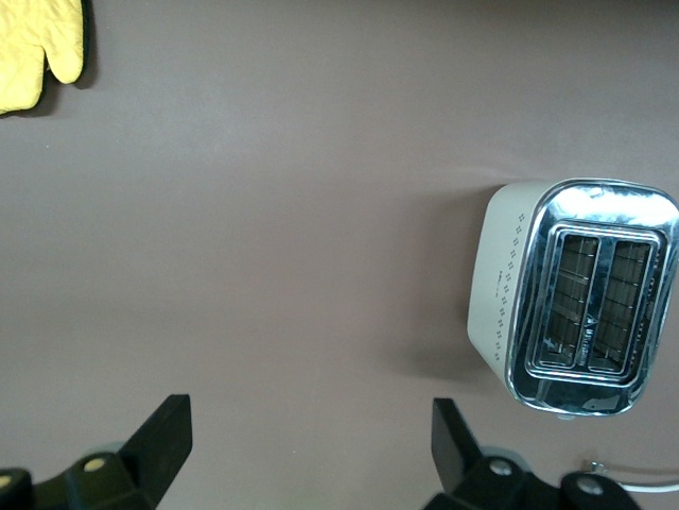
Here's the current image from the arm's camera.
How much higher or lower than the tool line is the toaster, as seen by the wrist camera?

0.02 m up

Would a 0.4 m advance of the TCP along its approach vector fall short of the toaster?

no

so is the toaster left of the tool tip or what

no

